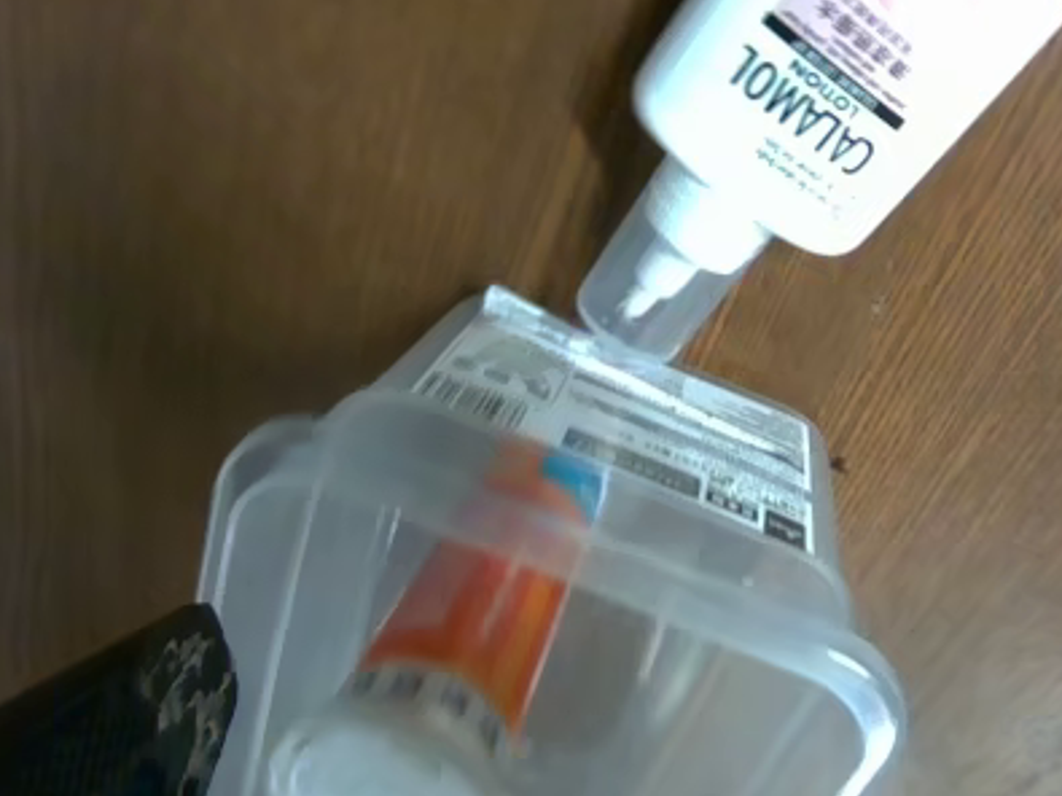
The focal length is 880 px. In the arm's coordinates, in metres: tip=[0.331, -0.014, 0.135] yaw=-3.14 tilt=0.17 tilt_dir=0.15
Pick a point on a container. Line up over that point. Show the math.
Container: pixel (719, 713)
Spot straight below the gripper: (739, 262)
Offset right in the image ≈ 0.006 m, ignoring height (the point only appears left of the landing spot because of the viewpoint)
Offset up in the image ≈ -0.058 m
Image right, in the arm's axes = (cos(yaw), sin(yaw)) = (cos(-3.14), sin(-3.14)) = (-1.000, -0.002)
Image up, in the arm's axes = (-sin(yaw), cos(yaw)) = (0.002, -1.000)
Move = offset right * image right + offset up * image up = 0.006 * (-1.000, -0.002) + (-0.058) * (0.002, -1.000) = (-0.006, 0.058) m
Target = tip + move = (0.331, -0.014) + (-0.006, 0.058) = (0.325, 0.044) m
Distance to move = sqrt((-0.006)^2 + 0.058^2) = 0.058 m
Lined up before the move (within 0.02 m)? 0.058 >= 0.02, so no
